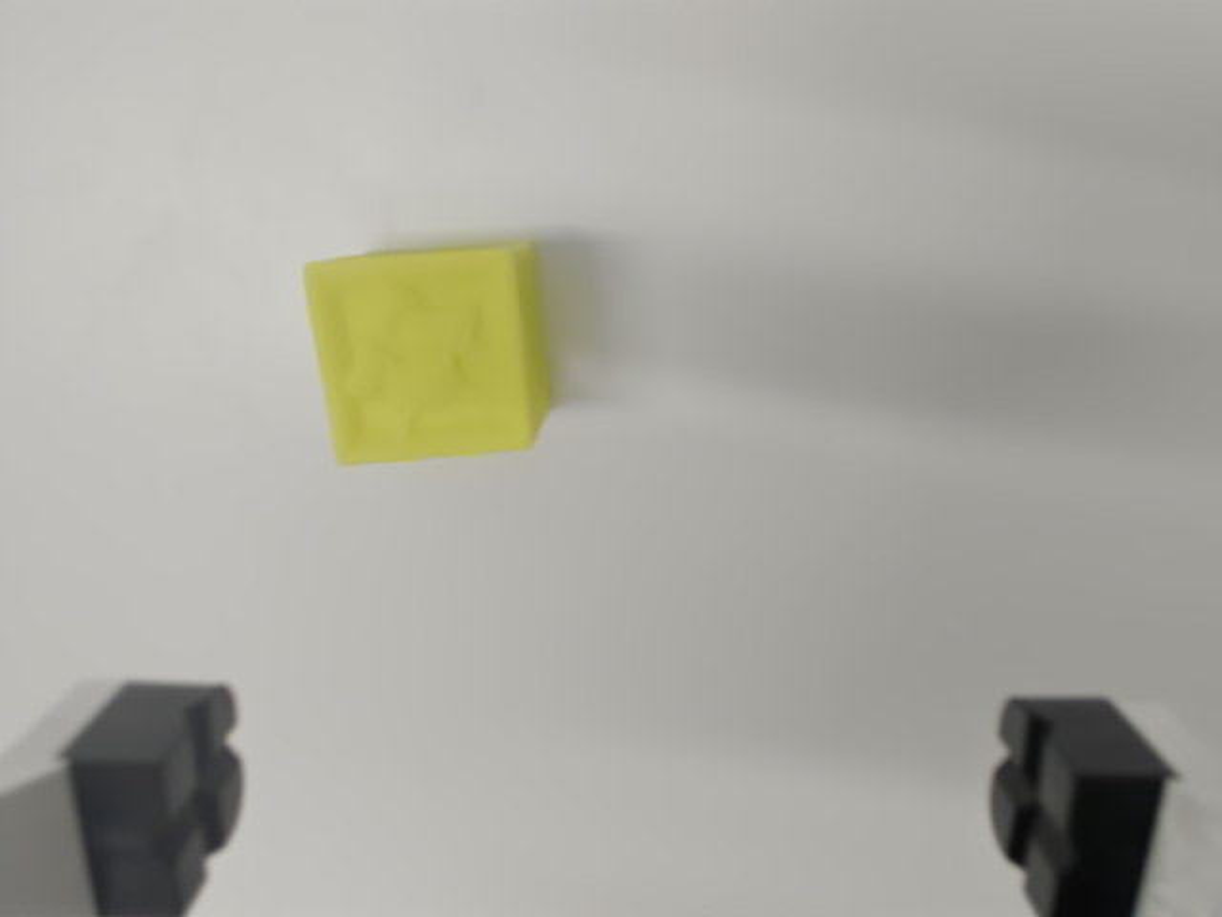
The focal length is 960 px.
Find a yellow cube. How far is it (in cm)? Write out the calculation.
Location: (426, 335)
Edge pixels: (419, 254), (440, 455)
Size in pixels = sqrt((440 - 419)^2 + (455 - 254)^2) = 202 px
Physical size: about 5.3 cm
Distance from the camera = focal length * physical size / size in pixels = 960 * 5.3 / 202 = 25.2 cm
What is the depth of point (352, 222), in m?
0.30
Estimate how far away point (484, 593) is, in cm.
33.1
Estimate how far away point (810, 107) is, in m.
0.29
